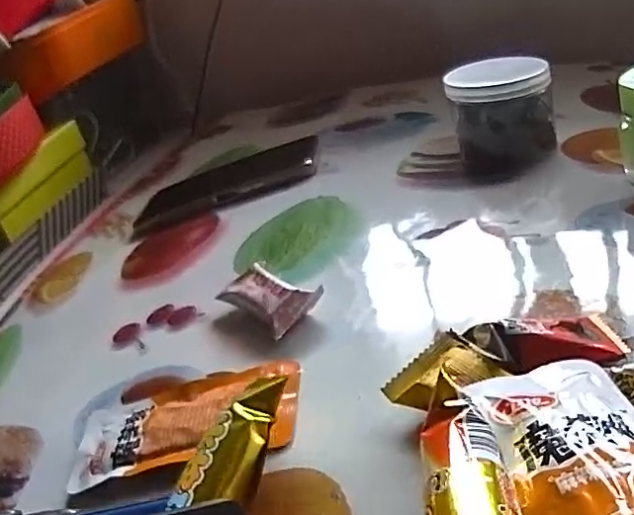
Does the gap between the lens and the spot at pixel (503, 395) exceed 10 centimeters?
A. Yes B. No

A. Yes

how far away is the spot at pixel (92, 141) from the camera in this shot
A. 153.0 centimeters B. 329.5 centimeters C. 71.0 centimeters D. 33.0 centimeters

C. 71.0 centimeters

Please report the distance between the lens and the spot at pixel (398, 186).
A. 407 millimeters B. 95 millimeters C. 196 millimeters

A. 407 millimeters

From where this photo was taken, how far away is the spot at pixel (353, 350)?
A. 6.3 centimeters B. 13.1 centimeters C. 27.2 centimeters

C. 27.2 centimeters

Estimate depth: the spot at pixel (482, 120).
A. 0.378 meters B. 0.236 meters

A. 0.378 meters

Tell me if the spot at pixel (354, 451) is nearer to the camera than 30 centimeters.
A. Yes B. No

A. Yes

